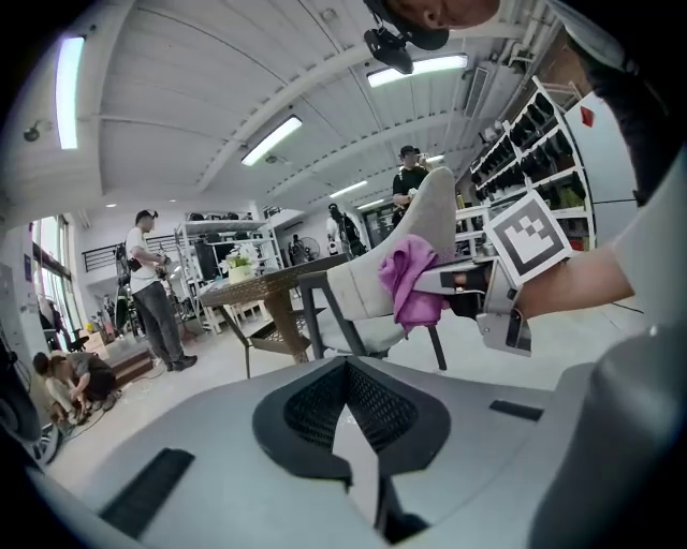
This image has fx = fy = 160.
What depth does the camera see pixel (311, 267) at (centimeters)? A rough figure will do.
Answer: Around 64 centimeters.
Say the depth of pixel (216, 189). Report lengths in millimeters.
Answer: Around 2942 millimeters.
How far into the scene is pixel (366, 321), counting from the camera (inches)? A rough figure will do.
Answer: Around 22 inches.
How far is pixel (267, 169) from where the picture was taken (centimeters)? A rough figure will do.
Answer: Around 308 centimeters.
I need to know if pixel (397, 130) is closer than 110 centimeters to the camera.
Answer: Nope.
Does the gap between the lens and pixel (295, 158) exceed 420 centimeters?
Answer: Nope.
